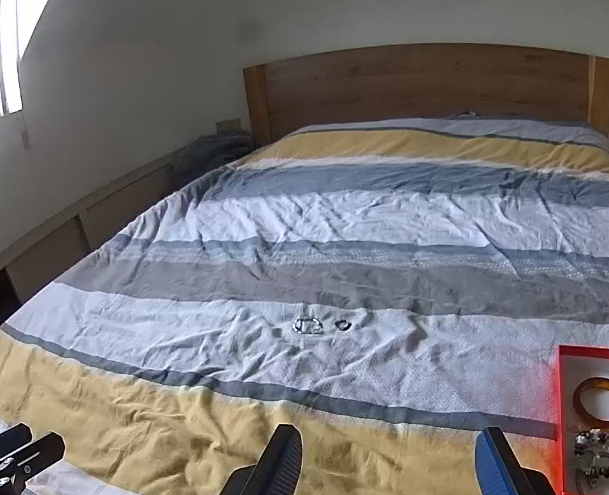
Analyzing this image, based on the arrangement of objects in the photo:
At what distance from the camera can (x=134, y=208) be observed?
6.415 feet

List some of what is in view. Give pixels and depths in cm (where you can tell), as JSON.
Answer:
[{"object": "amber bangle", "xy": [602, 400]}, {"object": "bed", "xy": [443, 295], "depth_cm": 58.0}]

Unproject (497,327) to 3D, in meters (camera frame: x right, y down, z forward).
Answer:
(0.262, 0.104, 0.481)

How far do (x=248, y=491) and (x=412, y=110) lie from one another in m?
1.946

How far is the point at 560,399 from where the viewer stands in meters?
0.315

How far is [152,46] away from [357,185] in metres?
1.602

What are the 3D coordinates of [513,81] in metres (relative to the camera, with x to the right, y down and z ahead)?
(0.913, -0.843, 1.557)

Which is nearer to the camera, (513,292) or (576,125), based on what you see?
(513,292)

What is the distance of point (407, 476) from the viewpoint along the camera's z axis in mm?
318

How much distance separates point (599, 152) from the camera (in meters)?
1.211

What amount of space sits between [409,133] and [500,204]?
70.6 centimetres

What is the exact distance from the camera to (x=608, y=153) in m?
1.216

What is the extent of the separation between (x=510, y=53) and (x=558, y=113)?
1.209 ft

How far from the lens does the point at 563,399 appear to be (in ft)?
1.138

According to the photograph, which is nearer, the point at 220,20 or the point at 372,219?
the point at 372,219

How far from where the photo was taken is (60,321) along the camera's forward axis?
0.740 meters

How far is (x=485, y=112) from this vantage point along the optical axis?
166.9cm

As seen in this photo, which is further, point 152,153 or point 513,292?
point 152,153
